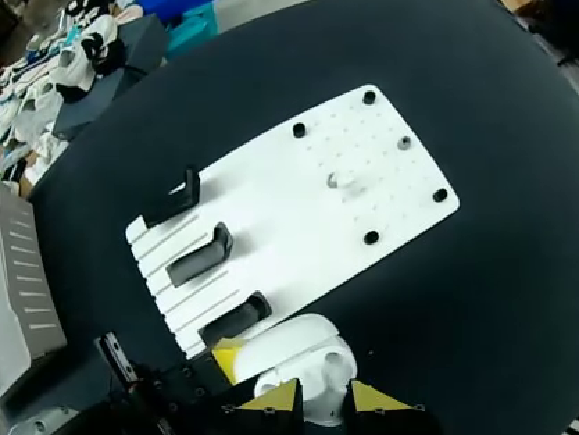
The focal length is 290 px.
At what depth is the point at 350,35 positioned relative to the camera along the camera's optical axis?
1.027 ft

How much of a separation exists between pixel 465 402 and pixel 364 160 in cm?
26.6

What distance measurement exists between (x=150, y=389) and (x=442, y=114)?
35.4 centimetres

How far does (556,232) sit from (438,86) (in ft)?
0.733

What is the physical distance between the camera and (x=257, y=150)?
274 millimetres

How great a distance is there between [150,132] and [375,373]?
348 millimetres

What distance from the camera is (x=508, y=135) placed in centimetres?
26.9

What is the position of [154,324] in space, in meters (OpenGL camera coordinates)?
(-0.137, -0.099, -0.256)

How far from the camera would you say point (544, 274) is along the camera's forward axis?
0.760 feet

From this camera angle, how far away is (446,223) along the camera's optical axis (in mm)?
253

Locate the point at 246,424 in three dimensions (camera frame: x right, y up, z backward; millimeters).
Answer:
(-15, -60, -70)

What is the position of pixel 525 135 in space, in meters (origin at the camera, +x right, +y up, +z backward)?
(0.283, 0.120, -0.268)

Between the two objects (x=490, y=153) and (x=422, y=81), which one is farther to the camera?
(x=422, y=81)

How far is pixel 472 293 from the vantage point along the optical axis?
0.774ft

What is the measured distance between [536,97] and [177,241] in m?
0.489

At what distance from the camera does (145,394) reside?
123 millimetres

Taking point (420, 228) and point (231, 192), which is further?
point (231, 192)

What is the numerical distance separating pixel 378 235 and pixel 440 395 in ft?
0.565

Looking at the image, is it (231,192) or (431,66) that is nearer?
(231,192)

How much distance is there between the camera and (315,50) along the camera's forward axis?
30.9cm

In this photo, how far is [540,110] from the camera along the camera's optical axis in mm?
276
